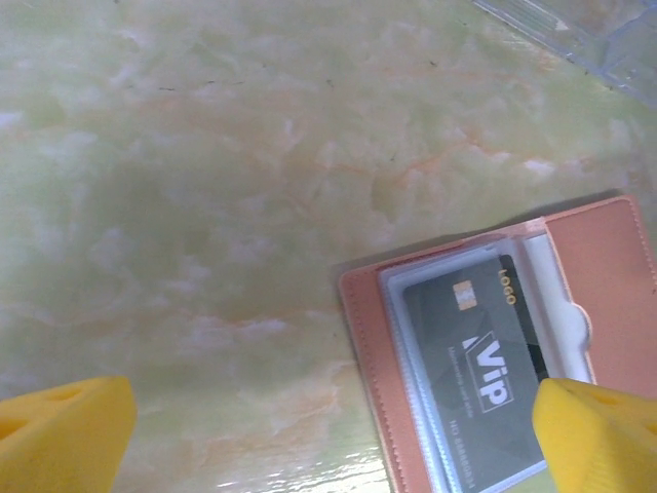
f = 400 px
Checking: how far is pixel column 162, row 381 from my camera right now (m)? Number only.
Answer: 0.145
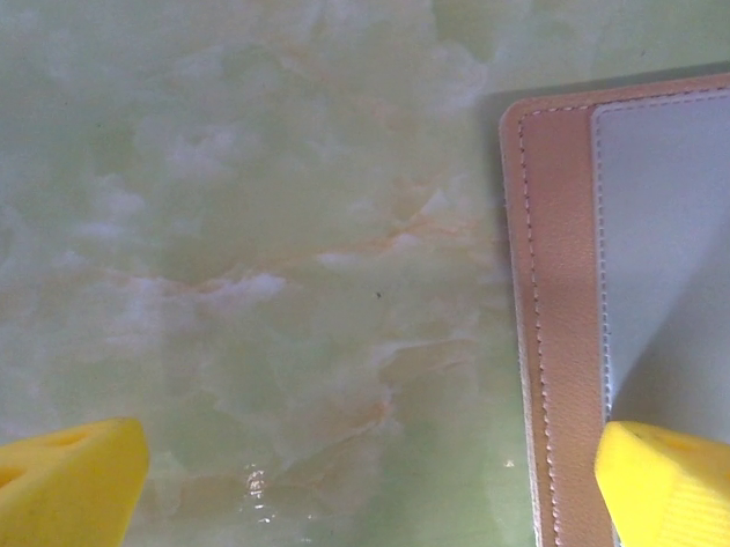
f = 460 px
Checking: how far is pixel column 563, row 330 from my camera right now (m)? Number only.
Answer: 0.094
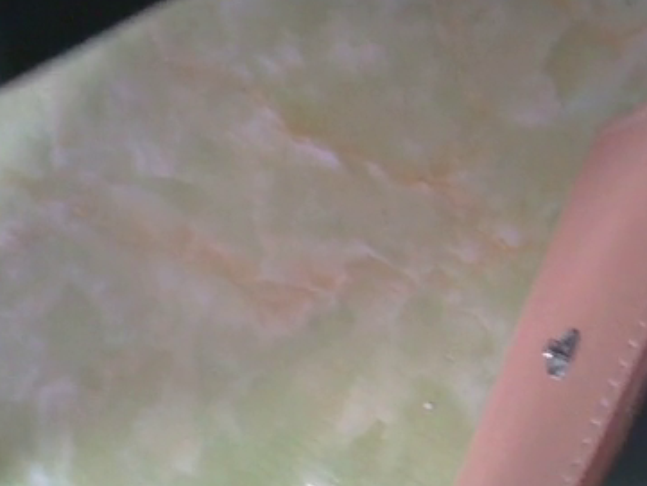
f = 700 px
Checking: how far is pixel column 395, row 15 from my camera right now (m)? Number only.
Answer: 0.204
